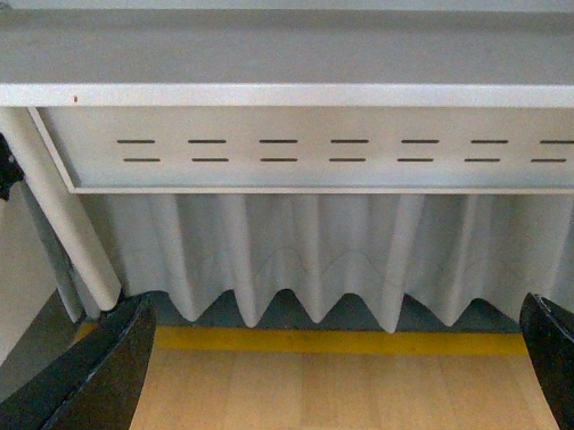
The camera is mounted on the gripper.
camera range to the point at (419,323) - 832 mm
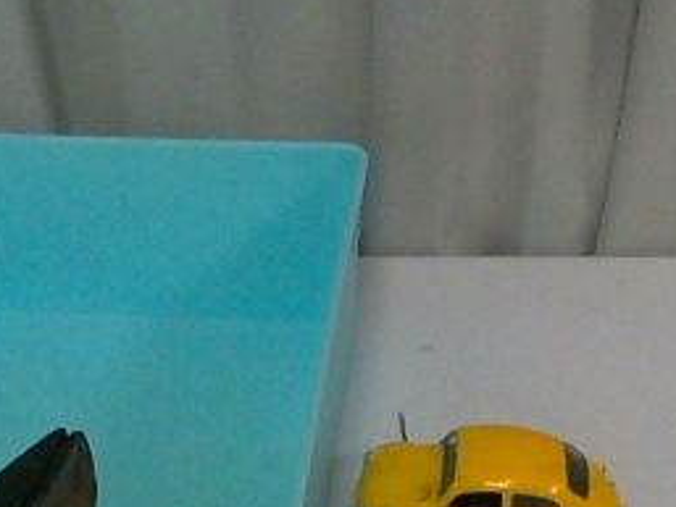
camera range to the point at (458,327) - 537 mm
